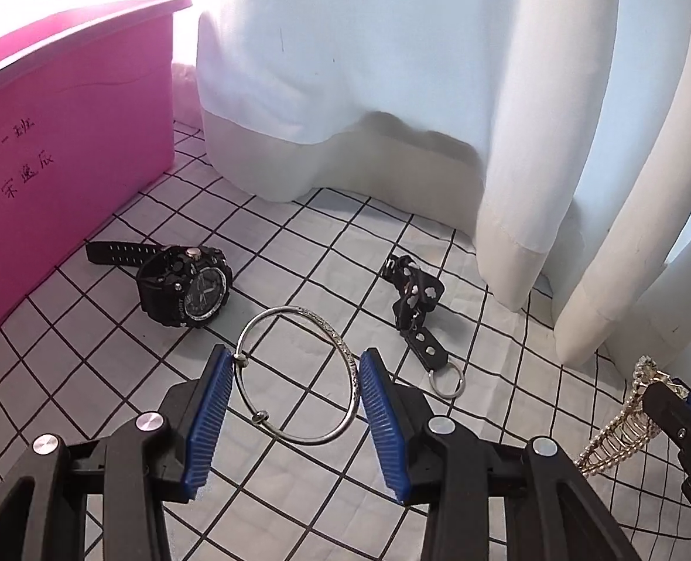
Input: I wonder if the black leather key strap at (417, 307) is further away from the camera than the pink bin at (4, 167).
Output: Yep
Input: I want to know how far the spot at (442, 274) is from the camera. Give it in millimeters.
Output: Maybe 313 mm.
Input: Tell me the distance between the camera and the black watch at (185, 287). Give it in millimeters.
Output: 205 mm or so.
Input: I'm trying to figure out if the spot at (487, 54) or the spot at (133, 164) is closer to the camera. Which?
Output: The spot at (487, 54) is closer to the camera.
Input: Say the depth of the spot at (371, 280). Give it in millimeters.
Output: It's 294 mm away.
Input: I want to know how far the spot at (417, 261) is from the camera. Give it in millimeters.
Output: Maybe 316 mm.
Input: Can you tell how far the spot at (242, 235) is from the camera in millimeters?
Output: The camera is 300 mm from the spot at (242, 235).
